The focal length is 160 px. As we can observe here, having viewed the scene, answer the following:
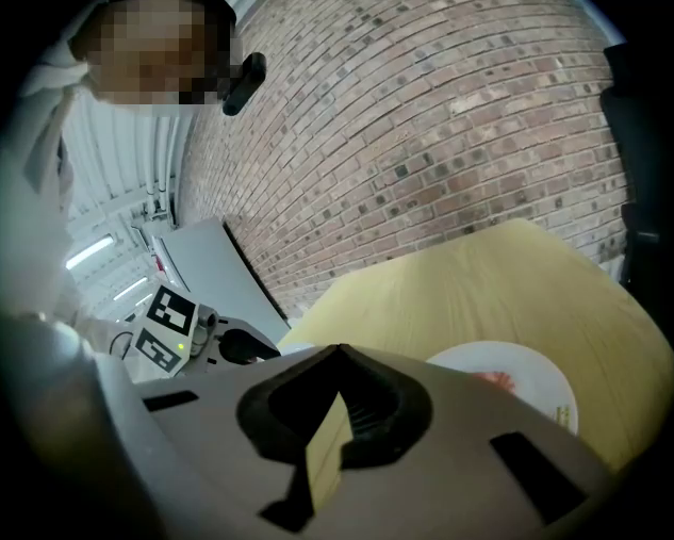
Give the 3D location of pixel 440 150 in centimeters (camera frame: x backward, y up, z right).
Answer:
(-40.4, 39.9, 34.8)

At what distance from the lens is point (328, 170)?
631 mm

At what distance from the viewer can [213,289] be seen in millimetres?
1054

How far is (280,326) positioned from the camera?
1.437 m

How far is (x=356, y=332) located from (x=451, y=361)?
6.59 inches

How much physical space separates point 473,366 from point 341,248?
0.735 m

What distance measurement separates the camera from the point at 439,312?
0.209 metres

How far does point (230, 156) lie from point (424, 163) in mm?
1191

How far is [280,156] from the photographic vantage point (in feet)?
2.268

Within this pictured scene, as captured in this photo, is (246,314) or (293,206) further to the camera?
(246,314)

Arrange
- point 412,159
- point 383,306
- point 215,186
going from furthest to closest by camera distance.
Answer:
1. point 215,186
2. point 412,159
3. point 383,306

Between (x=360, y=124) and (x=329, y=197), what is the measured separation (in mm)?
334

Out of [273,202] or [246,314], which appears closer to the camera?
[273,202]

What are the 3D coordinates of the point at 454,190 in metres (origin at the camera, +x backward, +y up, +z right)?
(-0.447, 0.275, 0.408)

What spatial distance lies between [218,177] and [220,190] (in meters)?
0.107

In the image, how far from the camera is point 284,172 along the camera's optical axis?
0.729 meters

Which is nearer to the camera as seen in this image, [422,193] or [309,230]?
[422,193]

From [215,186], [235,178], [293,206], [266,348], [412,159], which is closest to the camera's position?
[266,348]

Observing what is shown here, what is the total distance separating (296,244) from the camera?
37.44 inches

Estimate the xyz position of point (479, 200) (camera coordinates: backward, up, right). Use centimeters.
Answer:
(-41.7, 23.6, 49.5)

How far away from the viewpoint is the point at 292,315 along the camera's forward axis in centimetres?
145.2

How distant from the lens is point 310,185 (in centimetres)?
70.8

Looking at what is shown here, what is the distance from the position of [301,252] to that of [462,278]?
2.812 feet
